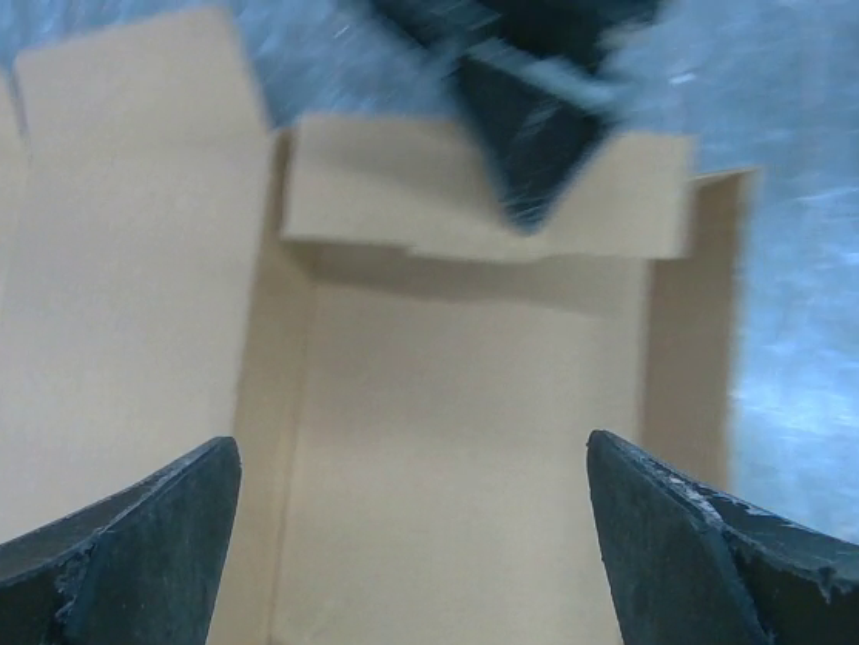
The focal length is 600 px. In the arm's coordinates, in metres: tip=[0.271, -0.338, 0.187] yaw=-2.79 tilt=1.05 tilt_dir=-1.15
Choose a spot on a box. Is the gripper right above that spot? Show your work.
Box: at (153, 273)
Spot straight below the gripper: (450, 459)
Gap right in the picture: about -0.146 m
Gap up in the picture: about 0.094 m
Picture right, in the arm's axes = (cos(yaw), sin(yaw)) = (cos(-2.79), sin(-2.79)) = (-0.939, -0.344)
Picture up, in the arm's axes = (-sin(yaw), cos(yaw)) = (0.344, -0.939)
Move = gap right * picture right + gap up * picture up = -0.146 * (-0.939, -0.344) + 0.094 * (0.344, -0.939) = (0.169, -0.038) m
Target = tip + move = (0.271, -0.338) + (0.169, -0.038) = (0.440, -0.376) m
Distance to move = sqrt(0.169^2 + (-0.038)^2) = 0.173 m
Lined up (within 0.02 m)? 0.173 >= 0.02, so no
